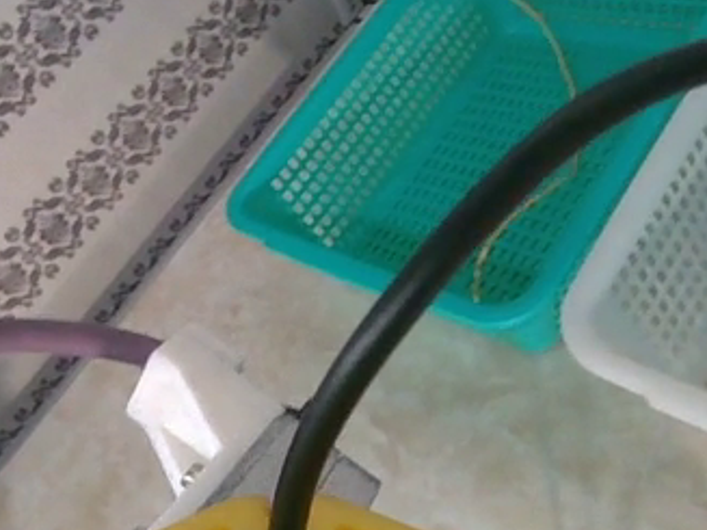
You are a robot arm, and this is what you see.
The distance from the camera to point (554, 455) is 52 centimetres.
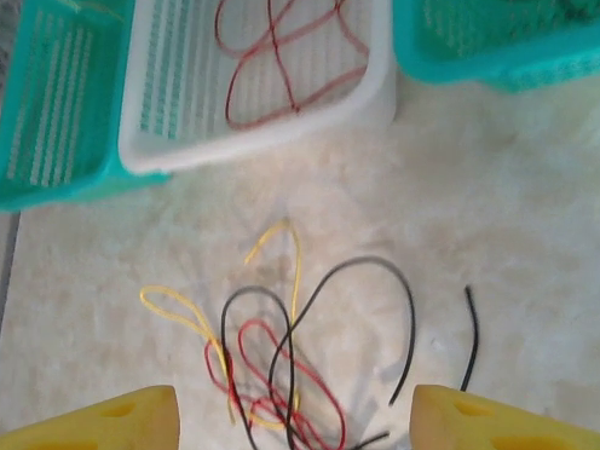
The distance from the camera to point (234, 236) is 47 centimetres.
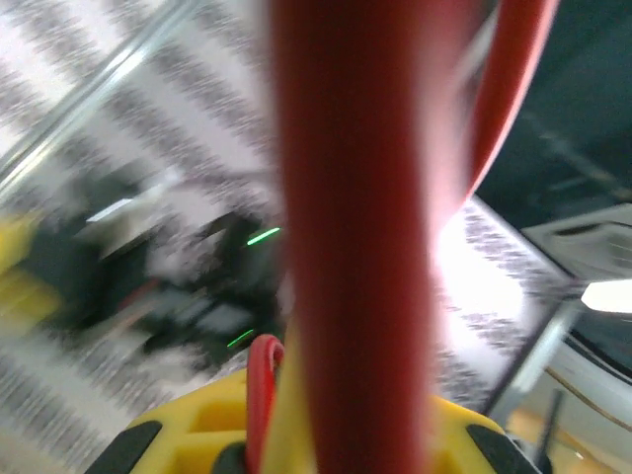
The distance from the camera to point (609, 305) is 66 centimetres.
